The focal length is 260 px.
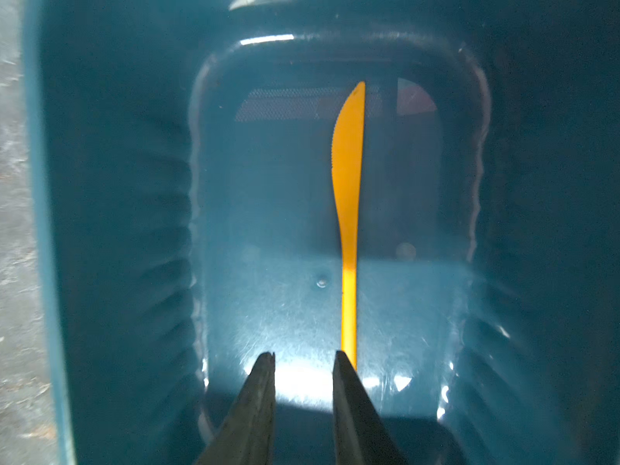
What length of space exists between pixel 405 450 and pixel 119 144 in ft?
0.619

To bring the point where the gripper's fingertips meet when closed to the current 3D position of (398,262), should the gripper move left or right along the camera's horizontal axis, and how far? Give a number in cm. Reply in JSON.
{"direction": "right", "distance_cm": 4.6}

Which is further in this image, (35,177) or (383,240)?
(383,240)

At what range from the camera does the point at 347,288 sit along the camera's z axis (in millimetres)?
132

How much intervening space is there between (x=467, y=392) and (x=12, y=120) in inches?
10.91

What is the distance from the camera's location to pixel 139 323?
108 mm

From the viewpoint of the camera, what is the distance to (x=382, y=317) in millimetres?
133

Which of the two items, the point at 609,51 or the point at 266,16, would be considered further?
the point at 266,16

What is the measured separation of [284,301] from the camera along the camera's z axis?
0.137 meters

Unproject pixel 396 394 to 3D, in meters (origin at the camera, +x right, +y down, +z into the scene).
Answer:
(0.045, 0.078, 0.139)

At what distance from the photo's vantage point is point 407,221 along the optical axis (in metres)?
0.124

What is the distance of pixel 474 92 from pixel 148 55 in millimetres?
131

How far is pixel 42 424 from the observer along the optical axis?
174 mm

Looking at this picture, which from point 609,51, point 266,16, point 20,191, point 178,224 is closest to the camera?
point 609,51

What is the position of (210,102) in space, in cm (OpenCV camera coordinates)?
(-4.8, -5.8, 12.2)

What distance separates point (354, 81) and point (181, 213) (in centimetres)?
10.0

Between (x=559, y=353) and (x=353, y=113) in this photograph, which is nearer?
(x=559, y=353)

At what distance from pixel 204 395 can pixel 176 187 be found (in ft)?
0.361

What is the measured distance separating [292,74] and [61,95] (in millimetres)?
84

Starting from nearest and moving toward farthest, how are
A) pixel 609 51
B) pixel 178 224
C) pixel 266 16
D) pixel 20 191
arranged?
pixel 609 51
pixel 266 16
pixel 178 224
pixel 20 191

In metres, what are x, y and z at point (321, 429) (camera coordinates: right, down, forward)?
(0.006, 0.101, 0.147)

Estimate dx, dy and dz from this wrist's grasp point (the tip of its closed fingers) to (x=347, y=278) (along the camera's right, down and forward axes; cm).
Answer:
(2.2, -2.6, 3.5)

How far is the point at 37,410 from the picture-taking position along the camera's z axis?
172mm

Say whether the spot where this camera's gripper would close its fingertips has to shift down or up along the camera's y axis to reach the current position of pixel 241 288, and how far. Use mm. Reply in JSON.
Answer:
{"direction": "up", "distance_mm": 20}

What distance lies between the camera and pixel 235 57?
0.116m

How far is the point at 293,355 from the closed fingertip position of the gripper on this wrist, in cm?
4.8

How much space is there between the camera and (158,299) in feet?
0.384
